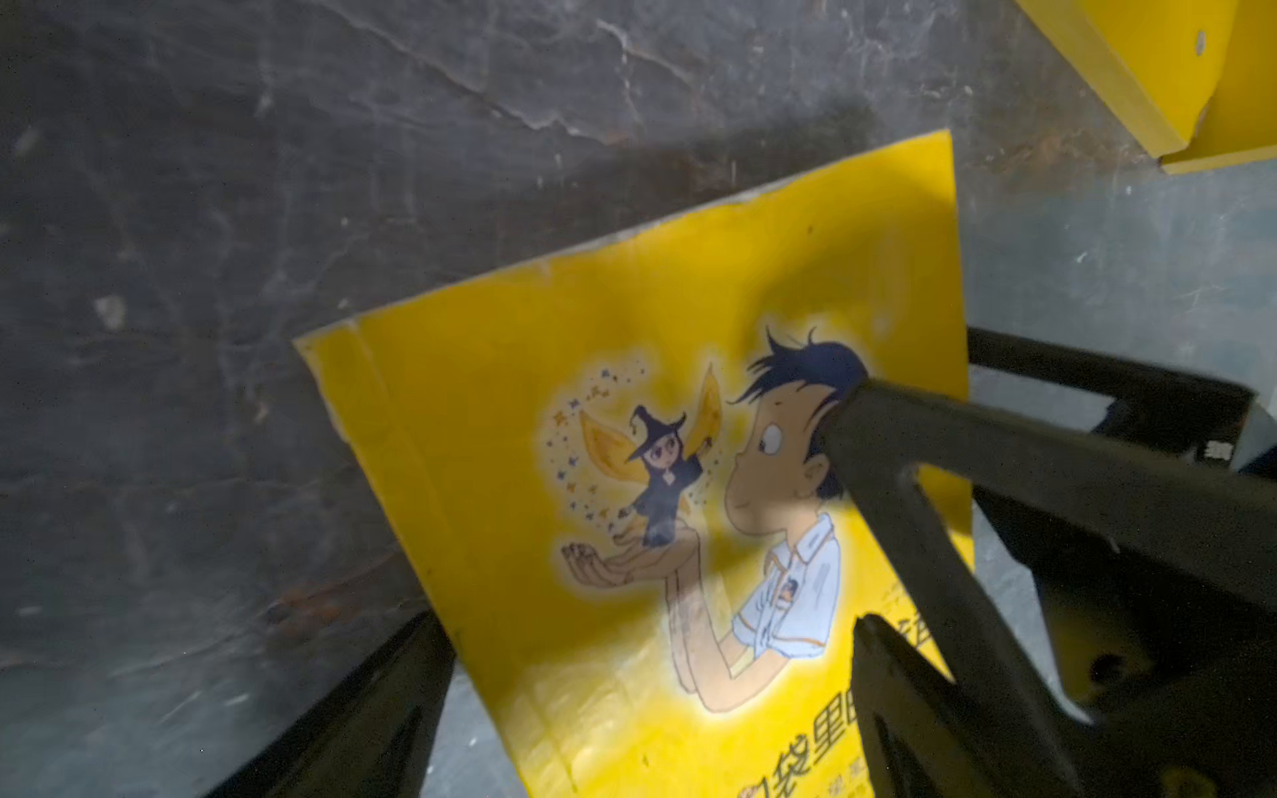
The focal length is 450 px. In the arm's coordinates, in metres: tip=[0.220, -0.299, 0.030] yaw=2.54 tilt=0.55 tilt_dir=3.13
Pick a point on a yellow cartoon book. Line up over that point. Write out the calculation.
Yellow cartoon book: pixel (578, 411)
Going straight down, the gripper lands at: (629, 623)
Error right in the picture ≈ -0.010 m
Error up in the picture ≈ 0.046 m
Picture right, in the arm's axes = (cos(yaw), sin(yaw)) = (cos(2.54), sin(2.54)) = (-0.824, 0.566)
Picture up, in the arm's axes = (-sin(yaw), cos(yaw)) = (-0.566, -0.824)
Move = error right · picture right + error up · picture up = -0.010 · (-0.824, 0.566) + 0.046 · (-0.566, -0.824) = (-0.018, -0.044) m
New position = tip + move = (0.220, -0.299) + (-0.018, -0.044) = (0.202, -0.343) m
Distance to move = √((-0.018)² + (-0.044)²) = 0.048 m
Lined up already (within 0.02 m)? 0.048 ≥ 0.02, so no
